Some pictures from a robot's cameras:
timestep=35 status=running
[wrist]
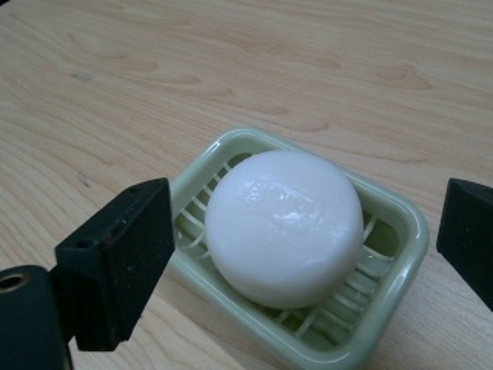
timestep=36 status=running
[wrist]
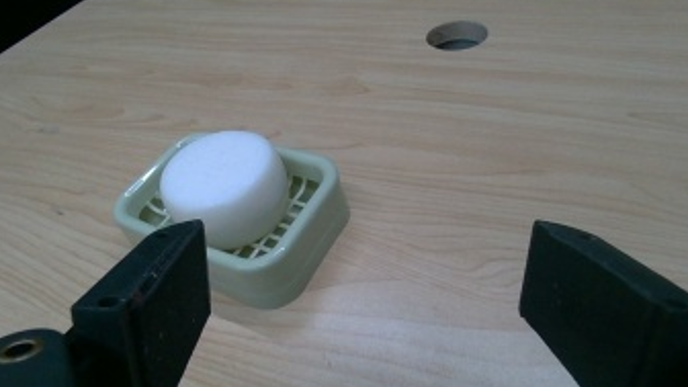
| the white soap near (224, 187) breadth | 6.3 cm |
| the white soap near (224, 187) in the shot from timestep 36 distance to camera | 21.9 cm |
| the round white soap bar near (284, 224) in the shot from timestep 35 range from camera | 12.9 cm |
